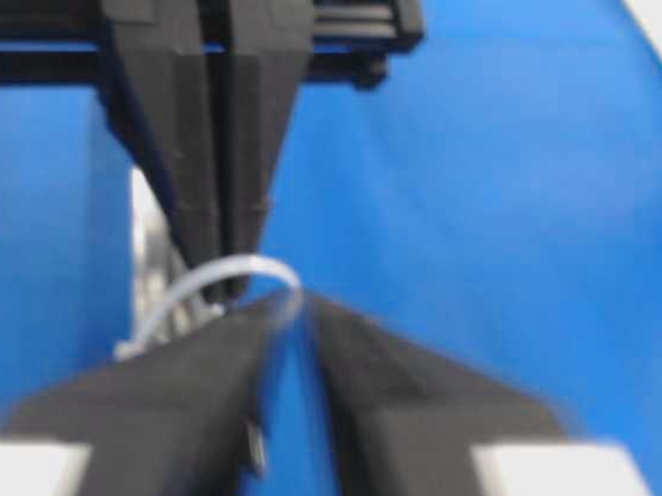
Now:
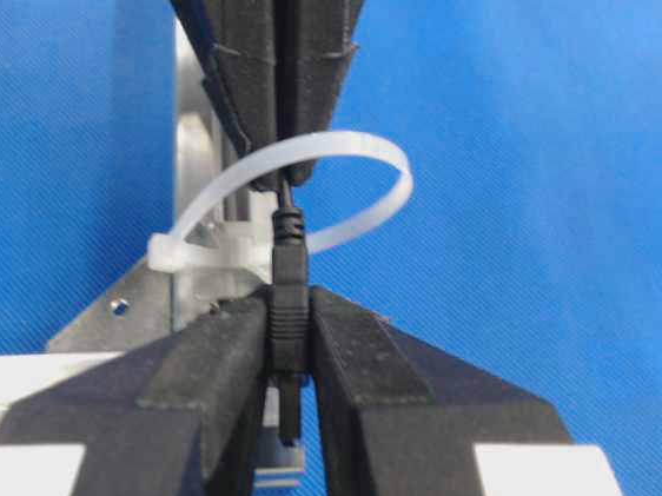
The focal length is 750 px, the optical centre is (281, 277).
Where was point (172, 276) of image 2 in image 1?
hidden
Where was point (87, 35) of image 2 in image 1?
[64, 215]
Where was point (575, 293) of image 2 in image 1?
hidden
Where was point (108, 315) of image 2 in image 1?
hidden
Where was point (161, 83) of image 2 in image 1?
[123, 247]
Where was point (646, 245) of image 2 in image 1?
[508, 346]
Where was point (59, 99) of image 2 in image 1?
[43, 262]
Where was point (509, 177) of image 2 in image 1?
[397, 302]
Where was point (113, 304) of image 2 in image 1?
hidden
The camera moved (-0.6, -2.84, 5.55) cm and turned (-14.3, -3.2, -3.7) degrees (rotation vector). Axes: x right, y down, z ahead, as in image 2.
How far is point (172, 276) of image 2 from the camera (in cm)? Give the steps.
Match in image 1: hidden, so can't triangulate
Depth by eye ~ 17.5 cm
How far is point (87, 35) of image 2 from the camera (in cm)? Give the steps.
Match in image 1: (64, 215)
Lens distortion: small
With the camera's turn undone = (64, 215) rotated by (14.3, 3.2, 3.7) degrees = (109, 7)
Shift in y = 7 - 35 = -28 px
Pixels from centre = 7 - 277 = -270 px
Depth = (focal length * move down - pixels from centre * move ahead) / shift = (750 * (-2.84) - (-270) * 5.55) / (-28) = (-2130 - (-1498.5)) / (-28) = -631.5 / (-28) = 22.6 cm
